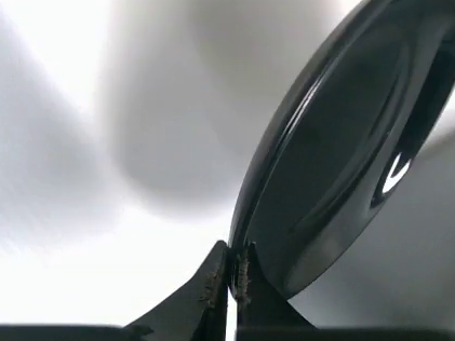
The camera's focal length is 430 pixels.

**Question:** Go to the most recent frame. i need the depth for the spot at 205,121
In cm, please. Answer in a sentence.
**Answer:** The spot at 205,121 lies at roughly 25 cm from the camera.

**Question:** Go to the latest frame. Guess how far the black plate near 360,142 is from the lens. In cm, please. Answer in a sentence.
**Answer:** The distance between the lens and the black plate near 360,142 is 19 cm.

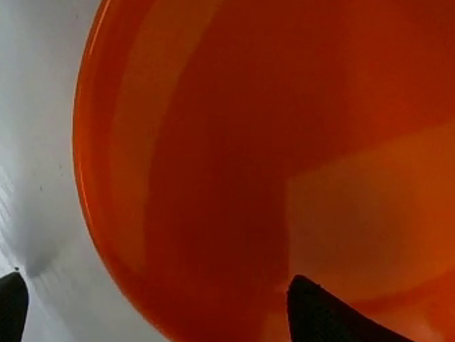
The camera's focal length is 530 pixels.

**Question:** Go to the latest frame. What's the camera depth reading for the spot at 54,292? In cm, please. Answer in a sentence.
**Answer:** Along the camera's viewing axis, the spot at 54,292 is 15 cm out.

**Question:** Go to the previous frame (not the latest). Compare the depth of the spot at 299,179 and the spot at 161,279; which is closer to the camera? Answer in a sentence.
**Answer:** The nearer to the camera, of the spot at 299,179 and the spot at 161,279, is the spot at 299,179.

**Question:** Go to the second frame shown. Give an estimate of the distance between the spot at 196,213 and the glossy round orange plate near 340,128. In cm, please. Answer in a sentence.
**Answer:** The distance separating the spot at 196,213 and the glossy round orange plate near 340,128 is roughly 4 cm.

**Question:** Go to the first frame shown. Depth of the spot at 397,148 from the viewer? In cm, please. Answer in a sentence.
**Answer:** Looking through the camera, the spot at 397,148 is about 21 cm away.

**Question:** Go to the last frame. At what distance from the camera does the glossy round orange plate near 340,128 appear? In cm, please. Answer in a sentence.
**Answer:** The range from the camera to the glossy round orange plate near 340,128 is 14 cm.

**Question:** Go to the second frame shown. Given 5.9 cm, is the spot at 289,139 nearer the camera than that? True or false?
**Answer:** False

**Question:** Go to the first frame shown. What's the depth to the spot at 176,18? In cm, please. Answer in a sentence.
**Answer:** The camera's distance to the spot at 176,18 comes out to 21 cm.

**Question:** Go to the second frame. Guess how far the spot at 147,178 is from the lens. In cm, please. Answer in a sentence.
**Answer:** Seen from the camera, the spot at 147,178 lies at a depth of 14 cm.

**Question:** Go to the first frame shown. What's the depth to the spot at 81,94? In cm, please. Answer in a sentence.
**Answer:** The spot at 81,94 sits 20 cm from the camera.

